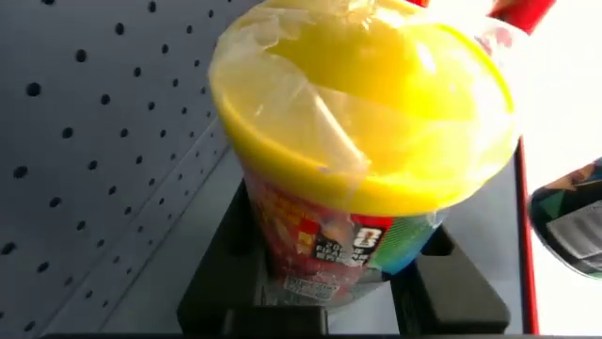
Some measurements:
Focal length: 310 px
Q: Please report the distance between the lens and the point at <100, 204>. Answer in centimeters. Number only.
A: 19.3
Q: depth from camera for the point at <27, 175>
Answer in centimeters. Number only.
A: 14.5
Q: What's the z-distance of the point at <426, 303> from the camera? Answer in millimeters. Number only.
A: 71
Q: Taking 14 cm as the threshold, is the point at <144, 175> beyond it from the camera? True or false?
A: True
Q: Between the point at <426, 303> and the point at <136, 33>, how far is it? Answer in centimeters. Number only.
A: 19.3
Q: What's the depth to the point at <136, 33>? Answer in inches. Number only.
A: 6.9
